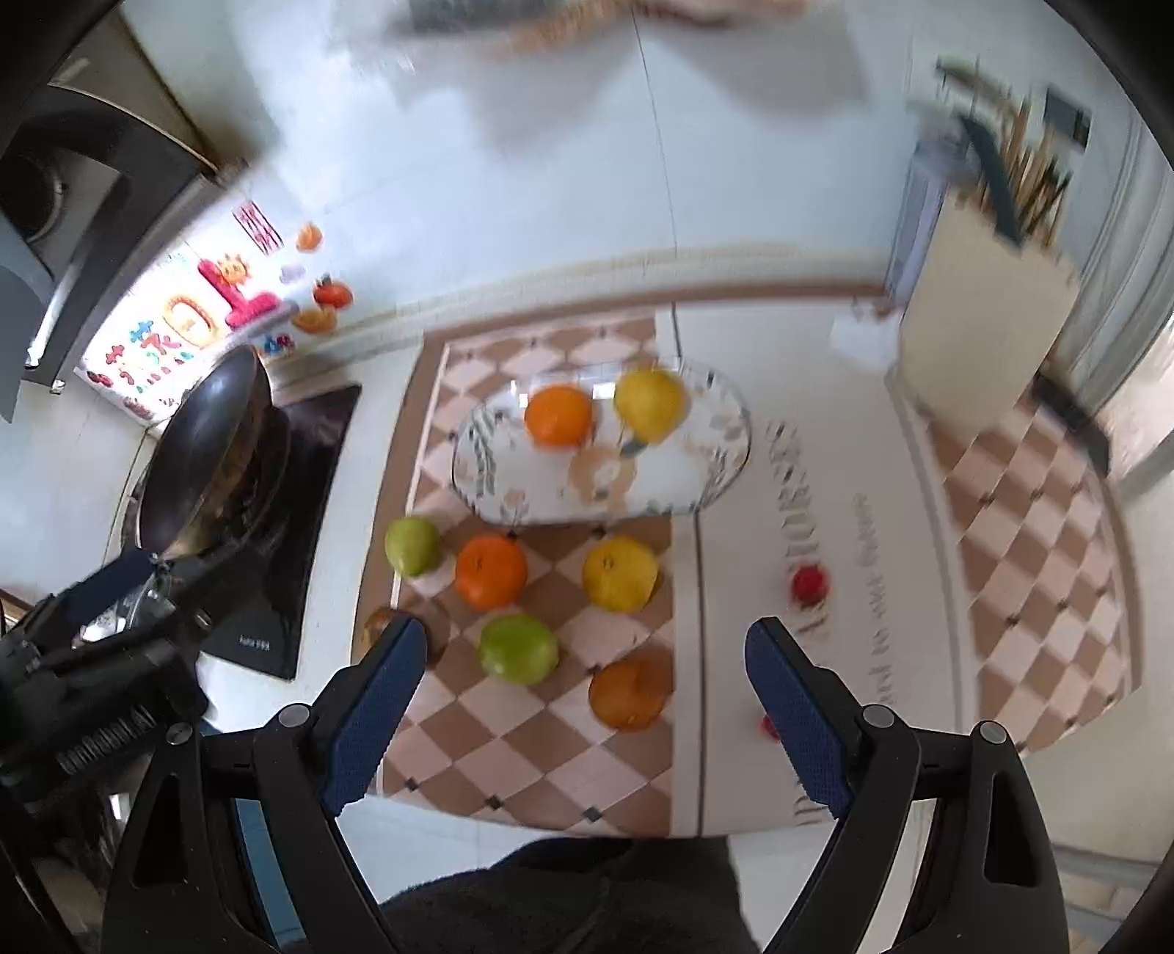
* **estimated width of the lemon at column 621, row 571 (inches):** 2.1
* **direct distance the plate at column 511, row 481–the lemon at column 621, row 571 (inches):** 6.2
